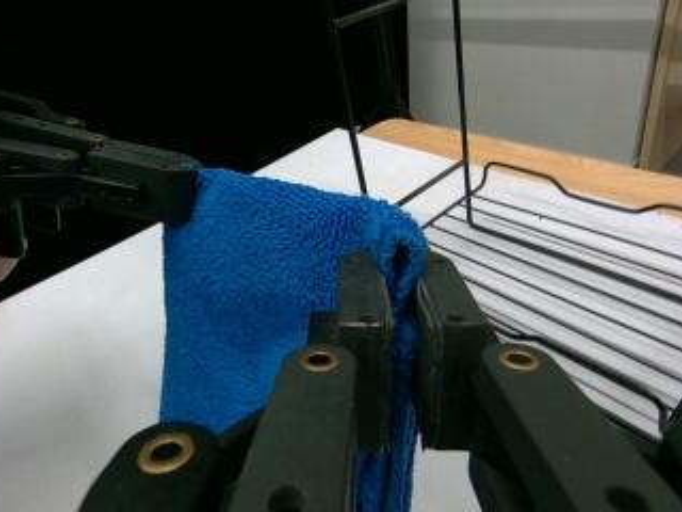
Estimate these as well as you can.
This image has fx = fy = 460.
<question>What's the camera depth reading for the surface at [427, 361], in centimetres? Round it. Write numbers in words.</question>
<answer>Eight centimetres</answer>
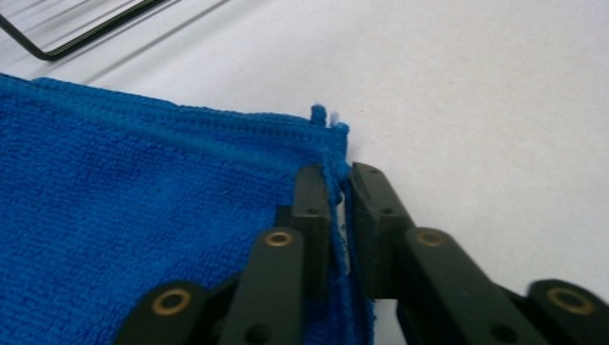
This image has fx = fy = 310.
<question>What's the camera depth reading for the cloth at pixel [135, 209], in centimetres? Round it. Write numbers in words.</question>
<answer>Ten centimetres</answer>
